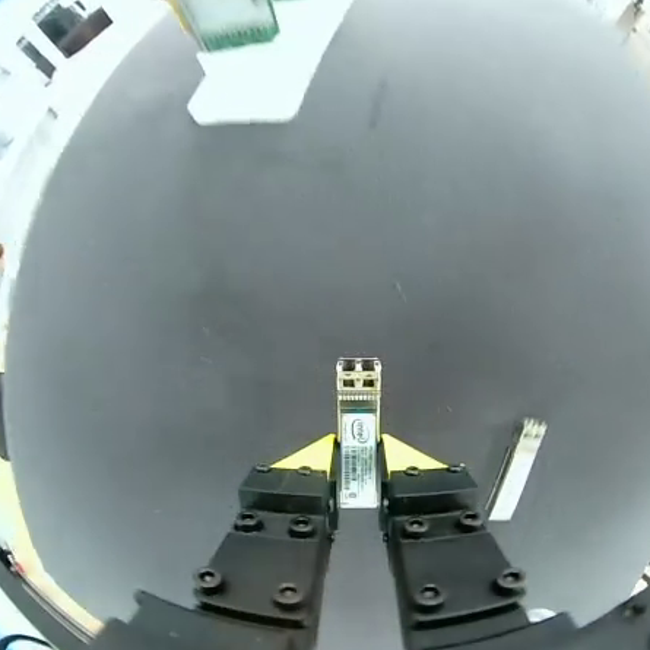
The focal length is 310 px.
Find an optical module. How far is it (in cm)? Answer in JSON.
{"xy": [358, 405], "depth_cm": 10.3}
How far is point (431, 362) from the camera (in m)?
0.15
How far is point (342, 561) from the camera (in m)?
0.13
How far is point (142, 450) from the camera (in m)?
0.14
